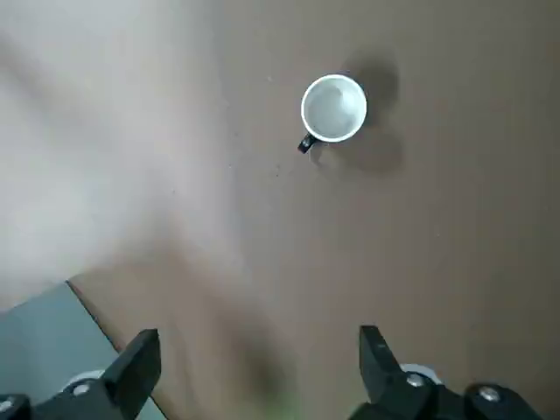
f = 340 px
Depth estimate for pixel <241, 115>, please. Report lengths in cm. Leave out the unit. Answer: 58.5
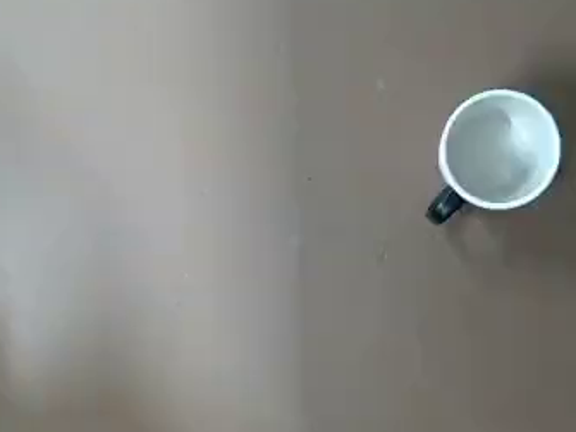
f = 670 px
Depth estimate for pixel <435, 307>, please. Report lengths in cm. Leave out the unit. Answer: 61.1
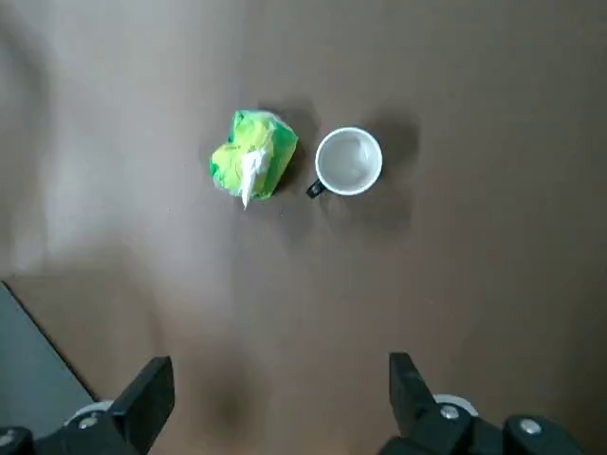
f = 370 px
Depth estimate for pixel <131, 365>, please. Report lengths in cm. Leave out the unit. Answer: 68.1
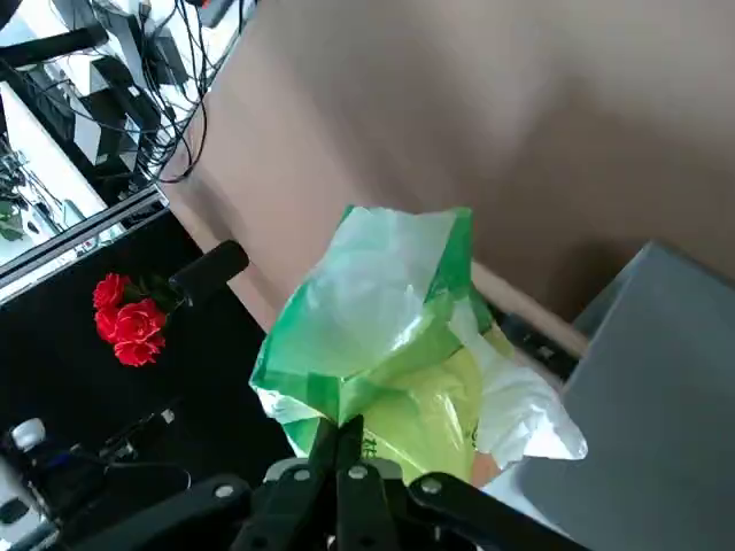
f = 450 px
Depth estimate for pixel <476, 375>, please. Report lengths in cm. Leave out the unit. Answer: 16.2
